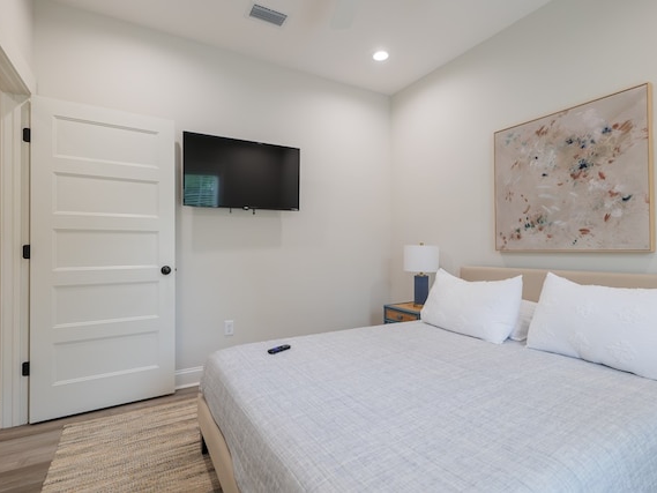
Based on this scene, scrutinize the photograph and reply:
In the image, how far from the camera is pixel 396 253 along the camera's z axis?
3.78 m

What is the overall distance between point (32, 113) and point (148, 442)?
2.19 m

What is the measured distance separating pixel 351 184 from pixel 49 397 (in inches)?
117

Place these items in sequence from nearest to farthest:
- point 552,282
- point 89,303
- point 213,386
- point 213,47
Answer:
1. point 213,386
2. point 552,282
3. point 89,303
4. point 213,47

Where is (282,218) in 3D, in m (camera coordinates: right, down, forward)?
(-0.43, -0.26, 3.26)

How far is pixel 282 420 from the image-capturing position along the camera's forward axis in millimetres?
1107

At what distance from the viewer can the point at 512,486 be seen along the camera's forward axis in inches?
30.7

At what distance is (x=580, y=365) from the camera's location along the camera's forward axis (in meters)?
1.57

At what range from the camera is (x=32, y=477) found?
5.71 ft

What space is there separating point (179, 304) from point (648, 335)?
9.59 ft

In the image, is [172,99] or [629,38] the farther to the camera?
[172,99]

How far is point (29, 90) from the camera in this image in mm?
2215

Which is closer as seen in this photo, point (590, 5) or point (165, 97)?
point (590, 5)

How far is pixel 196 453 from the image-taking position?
74.9 inches

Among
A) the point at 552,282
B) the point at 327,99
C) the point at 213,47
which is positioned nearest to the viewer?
the point at 552,282

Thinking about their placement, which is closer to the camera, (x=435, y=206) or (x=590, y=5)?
(x=590, y=5)

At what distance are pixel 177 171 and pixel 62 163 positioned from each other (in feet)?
2.39

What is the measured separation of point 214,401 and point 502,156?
2.56 meters

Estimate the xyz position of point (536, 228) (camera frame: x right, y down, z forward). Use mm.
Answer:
(1479, -131, 2409)

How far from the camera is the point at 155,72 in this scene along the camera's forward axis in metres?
2.73

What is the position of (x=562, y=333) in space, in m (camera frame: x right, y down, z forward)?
(1.19, 0.44, 1.71)

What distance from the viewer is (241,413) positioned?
4.04 ft

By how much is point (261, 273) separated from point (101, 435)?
1.58 meters
